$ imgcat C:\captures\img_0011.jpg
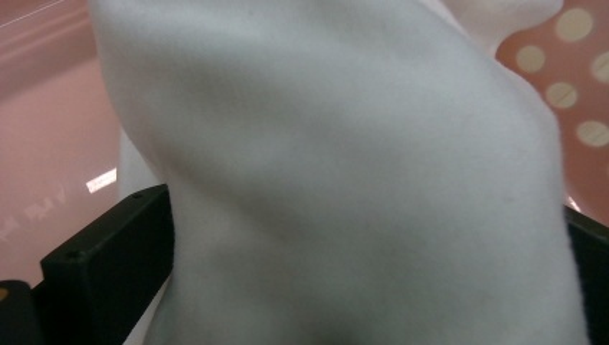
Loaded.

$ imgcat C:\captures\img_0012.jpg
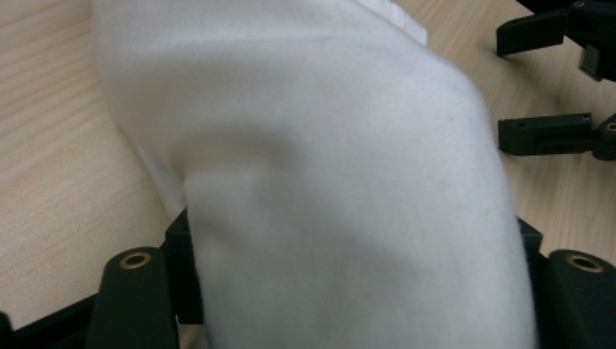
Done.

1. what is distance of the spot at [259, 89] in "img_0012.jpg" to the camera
8.6 centimetres
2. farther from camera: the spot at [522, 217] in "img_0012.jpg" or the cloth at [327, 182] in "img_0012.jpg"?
The spot at [522, 217] in "img_0012.jpg"
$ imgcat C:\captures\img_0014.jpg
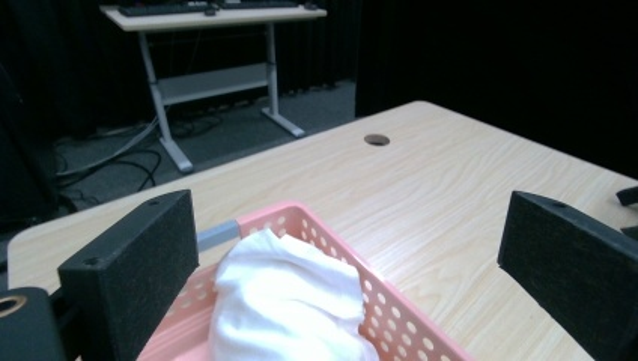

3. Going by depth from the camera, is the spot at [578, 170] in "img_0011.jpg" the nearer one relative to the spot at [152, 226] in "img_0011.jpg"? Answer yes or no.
No
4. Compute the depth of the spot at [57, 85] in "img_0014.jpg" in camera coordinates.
182.1 centimetres
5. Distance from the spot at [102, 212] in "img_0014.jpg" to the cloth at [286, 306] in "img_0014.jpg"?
32.3 centimetres
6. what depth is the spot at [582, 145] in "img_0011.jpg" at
10.0 centimetres
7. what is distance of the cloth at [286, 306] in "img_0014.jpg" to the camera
25.3 centimetres
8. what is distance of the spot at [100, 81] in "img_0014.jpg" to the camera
195.5 centimetres
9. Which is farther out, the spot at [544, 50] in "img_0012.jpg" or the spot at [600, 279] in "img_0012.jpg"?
The spot at [544, 50] in "img_0012.jpg"
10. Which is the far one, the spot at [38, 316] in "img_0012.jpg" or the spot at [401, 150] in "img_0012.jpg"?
The spot at [38, 316] in "img_0012.jpg"
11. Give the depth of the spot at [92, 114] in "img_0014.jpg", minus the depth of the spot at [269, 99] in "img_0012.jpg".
195.4 centimetres
